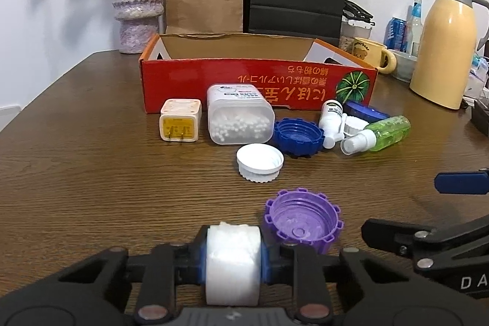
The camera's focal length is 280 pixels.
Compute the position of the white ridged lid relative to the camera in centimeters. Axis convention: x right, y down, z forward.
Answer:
(2.2, -0.1, 23.9)
